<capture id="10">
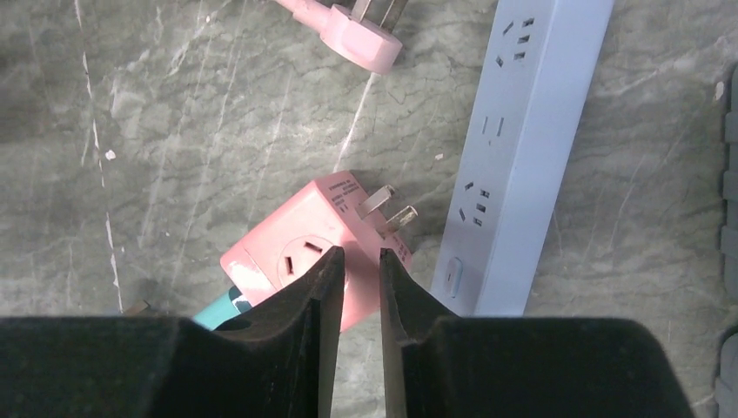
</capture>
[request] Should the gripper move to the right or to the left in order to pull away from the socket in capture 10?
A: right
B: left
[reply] B
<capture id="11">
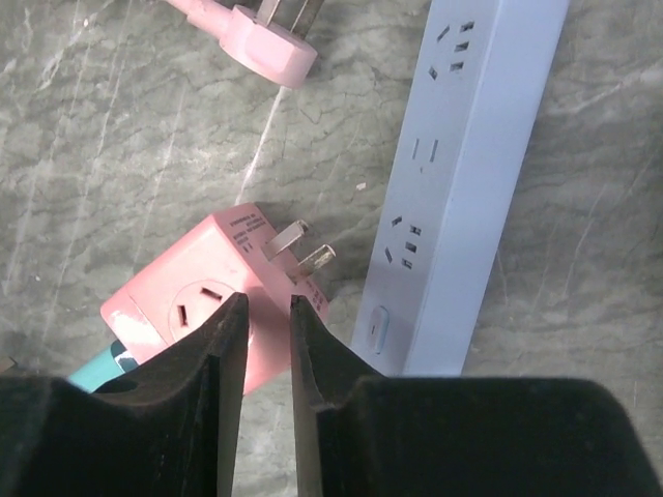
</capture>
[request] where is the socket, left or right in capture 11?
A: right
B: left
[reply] A
